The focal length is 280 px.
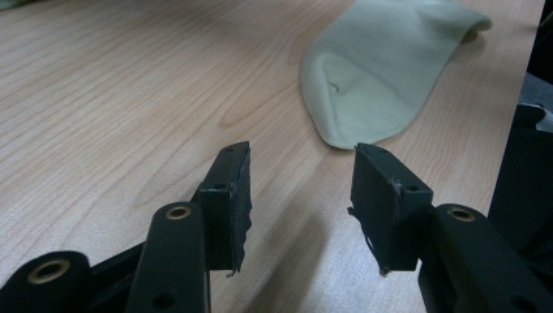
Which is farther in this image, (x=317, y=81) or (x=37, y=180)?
(x=317, y=81)

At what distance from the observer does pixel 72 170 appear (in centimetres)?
11.2

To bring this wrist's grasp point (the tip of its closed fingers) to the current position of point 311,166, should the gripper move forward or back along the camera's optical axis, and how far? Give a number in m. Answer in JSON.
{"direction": "forward", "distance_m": 0.018}

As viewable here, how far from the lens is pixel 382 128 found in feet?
0.490

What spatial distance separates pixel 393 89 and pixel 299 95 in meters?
0.057

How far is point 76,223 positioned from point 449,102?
0.653 ft

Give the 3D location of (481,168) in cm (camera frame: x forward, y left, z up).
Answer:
(14.8, -10.8, -0.6)

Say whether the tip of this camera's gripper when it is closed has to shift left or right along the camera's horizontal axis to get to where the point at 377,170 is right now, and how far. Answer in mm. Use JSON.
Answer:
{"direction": "right", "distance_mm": 19}

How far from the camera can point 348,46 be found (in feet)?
0.556

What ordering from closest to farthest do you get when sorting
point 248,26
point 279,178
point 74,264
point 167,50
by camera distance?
point 74,264, point 279,178, point 167,50, point 248,26

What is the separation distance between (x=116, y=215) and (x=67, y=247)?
0.018 metres

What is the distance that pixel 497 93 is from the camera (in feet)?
0.601

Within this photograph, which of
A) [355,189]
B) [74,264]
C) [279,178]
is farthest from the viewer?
[279,178]

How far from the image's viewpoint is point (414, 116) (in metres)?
0.158

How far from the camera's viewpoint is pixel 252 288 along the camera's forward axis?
0.101 metres

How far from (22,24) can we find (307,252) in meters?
0.181

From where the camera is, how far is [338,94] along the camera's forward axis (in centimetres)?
15.2

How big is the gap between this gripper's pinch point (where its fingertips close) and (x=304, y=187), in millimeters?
14

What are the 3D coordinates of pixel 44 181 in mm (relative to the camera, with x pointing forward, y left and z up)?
(108, 89, -10)

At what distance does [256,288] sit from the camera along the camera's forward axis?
102mm

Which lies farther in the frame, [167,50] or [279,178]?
[167,50]

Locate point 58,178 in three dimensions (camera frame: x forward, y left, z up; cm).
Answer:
(10.9, 8.5, -0.8)

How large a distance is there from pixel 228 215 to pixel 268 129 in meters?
0.072

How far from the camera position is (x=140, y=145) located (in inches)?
4.81

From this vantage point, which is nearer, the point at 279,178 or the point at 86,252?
the point at 86,252

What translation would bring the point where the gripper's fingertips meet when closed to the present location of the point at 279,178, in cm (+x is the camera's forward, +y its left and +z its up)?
(1.2, 0.8, -0.2)

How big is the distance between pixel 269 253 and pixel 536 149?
0.212 m
